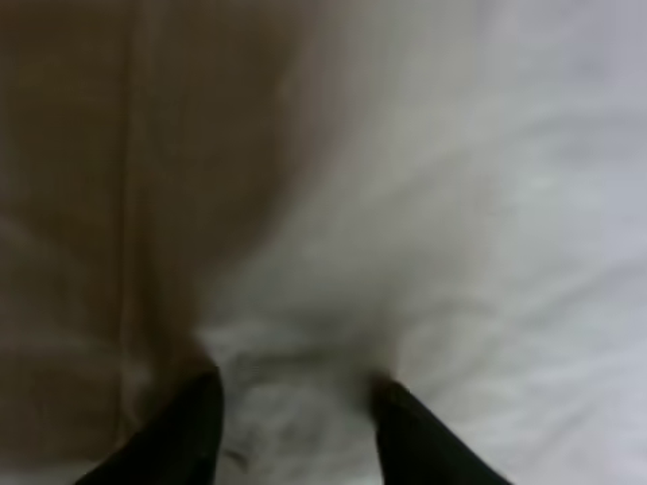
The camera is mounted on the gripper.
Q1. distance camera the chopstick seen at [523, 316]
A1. not in frame

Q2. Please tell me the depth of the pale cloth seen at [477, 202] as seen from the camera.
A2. 10.2 centimeters

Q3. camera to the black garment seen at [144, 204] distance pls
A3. no black garment visible

